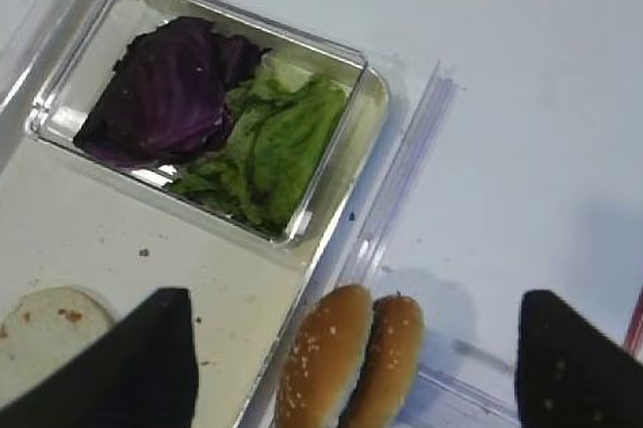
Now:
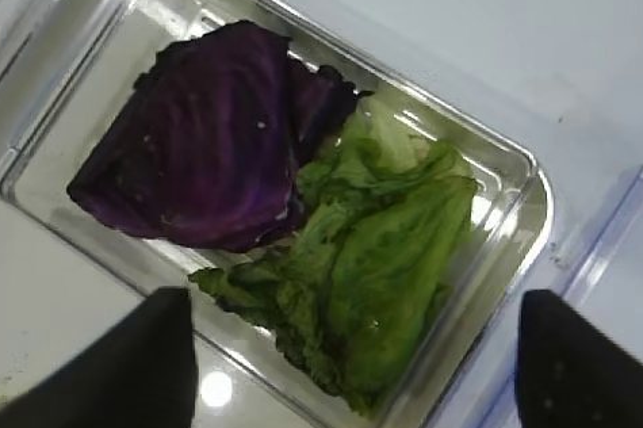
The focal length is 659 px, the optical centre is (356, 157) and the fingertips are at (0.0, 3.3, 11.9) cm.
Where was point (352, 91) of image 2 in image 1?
[257, 50]
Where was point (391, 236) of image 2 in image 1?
[289, 123]
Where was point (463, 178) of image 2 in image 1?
[335, 92]
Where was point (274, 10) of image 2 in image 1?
[201, 6]
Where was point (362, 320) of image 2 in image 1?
[278, 179]
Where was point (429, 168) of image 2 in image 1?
[312, 86]
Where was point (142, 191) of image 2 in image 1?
[126, 127]
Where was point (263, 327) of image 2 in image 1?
[215, 207]
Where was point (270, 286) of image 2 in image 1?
[216, 174]
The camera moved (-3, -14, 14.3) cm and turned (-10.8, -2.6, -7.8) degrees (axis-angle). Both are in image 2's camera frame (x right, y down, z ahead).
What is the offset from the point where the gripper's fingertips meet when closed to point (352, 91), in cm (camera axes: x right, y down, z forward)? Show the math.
Match in image 1: (257, 50)
Lens distortion: small
With the camera's turn undone = (257, 50) rotated by (10.8, 2.6, 7.8) degrees = (308, -93)
Parallax in y = -93 - 91 = -184 px
Pixels from centre = -93 - 157 = -250 px
Depth = (focal length * move down - pixels from centre * move ahead) / parallax = (659 * (-14) - (-250) * 14.3) / (-184) = (-9226 - (-3575)) / (-184) = -5651 / (-184) = 30.7 cm
Right of the camera = (x - centre x) * depth / focal length = (352 - 356) * 30.7 / 659 = -0.2 cm
Down from the camera = (y - centre y) * depth / focal length = (91 - 157) * 30.7 / 659 = -3.1 cm
From the fingertips = (right, down, depth) - fingertips = (-0.2, -3.1, 30.7) - (0.0, 3.3, 11.9) = (-0.2, -6.4, 18.8) cm
Is that point where the fingertips would close? no
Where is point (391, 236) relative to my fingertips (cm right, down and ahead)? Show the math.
Match in image 1: (289, 123)
Lens distortion: small
With the camera's turn undone = (289, 123) rotated by (10.8, 2.6, 7.8) degrees = (332, -11)
Parallax in y = -11 - 236 = -247 px
Pixels from centre = -11 - 157 = -168 px
Depth = (focal length * move down - pixels from centre * move ahead) / parallax = (659 * (-14) - (-168) * 14.3) / (-247) = (-9226 - (-2402.4)) / (-247) = -6823.6 / (-247) = 27.6 cm
Right of the camera = (x - centre x) * depth / focal length = (391 - 356) * 27.6 / 659 = 1.5 cm
Down from the camera = (y - centre y) * depth / focal length = (236 - 157) * 27.6 / 659 = 3.3 cm
From the fingertips = (right, down, depth) - fingertips = (1.5, 3.3, 27.6) - (0.0, 3.3, 11.9) = (1.5, 0.0, 15.7) cm
Is that point where the fingertips would close? no
